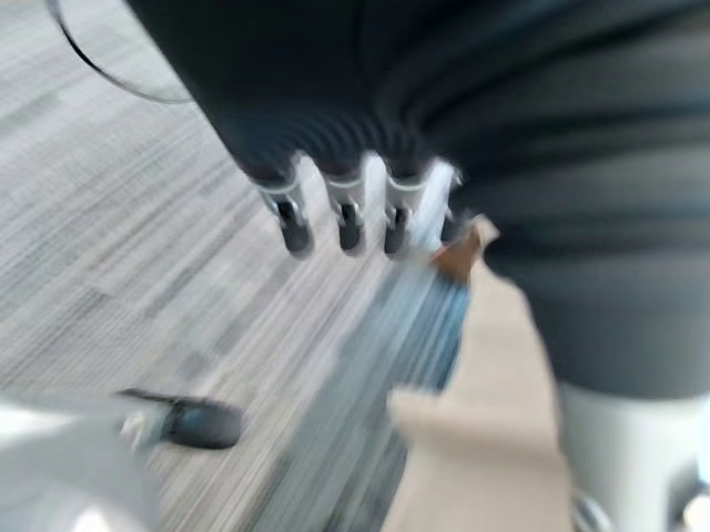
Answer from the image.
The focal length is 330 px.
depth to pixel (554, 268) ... 2.4 in.
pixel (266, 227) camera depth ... 29.4 in.
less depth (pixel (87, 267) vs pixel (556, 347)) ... Pixel (556, 347).
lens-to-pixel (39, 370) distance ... 19.5 in.
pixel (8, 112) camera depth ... 24.0 in.
